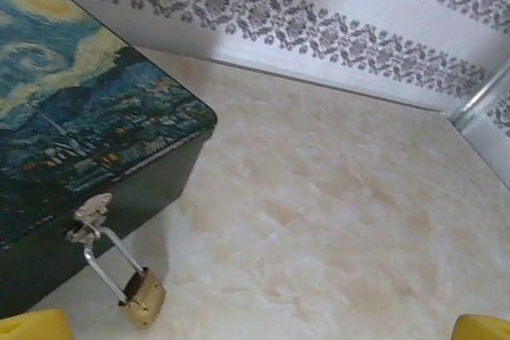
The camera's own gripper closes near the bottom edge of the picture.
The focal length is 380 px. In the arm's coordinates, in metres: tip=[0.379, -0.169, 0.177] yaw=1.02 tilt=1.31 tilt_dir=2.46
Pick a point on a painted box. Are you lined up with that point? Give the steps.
Painted box: at (42, 142)
Spot straight below the gripper: below the picture
Offset right in the picture ≈ -0.091 m
Offset up in the picture ≈ 0.118 m
Picture right, in the arm's axes = (cos(yaw), sin(yaw)) = (cos(1.02), sin(1.02)) = (0.523, 0.852)
Picture up, in the arm's axes = (-sin(yaw), cos(yaw)) = (-0.852, 0.523)
Move = offset right × picture right + offset up × picture up = -0.091 × (0.523, 0.852) + 0.118 × (-0.852, 0.523) = (-0.148, -0.016) m
New position = tip + move = (0.379, -0.169) + (-0.148, -0.016) = (0.231, -0.185) m
Length of the move = √((-0.148)² + (-0.016)²) = 0.149 m
Lined up (within 0.02 m)? 0.149 ≥ 0.02, so no
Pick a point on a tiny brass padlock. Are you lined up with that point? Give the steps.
Tiny brass padlock: at (143, 296)
Spot straight below the gripper: below the picture
Offset right in the picture ≈ -0.013 m
Offset up in the picture ≈ 0.082 m
Picture right, in the arm's axes = (cos(yaw), sin(yaw)) = (cos(1.02), sin(1.02)) = (0.523, 0.852)
Picture up, in the arm's axes = (-sin(yaw), cos(yaw)) = (-0.852, 0.523)
Move = offset right × picture right + offset up × picture up = -0.013 × (0.523, 0.852) + 0.082 × (-0.852, 0.523) = (-0.077, 0.032) m
New position = tip + move = (0.379, -0.169) + (-0.077, 0.032) = (0.302, -0.137) m
Length of the move = √((-0.077)² + 0.032²) = 0.083 m
Lined up (within 0.02 m)? 0.083 ≥ 0.02, so no
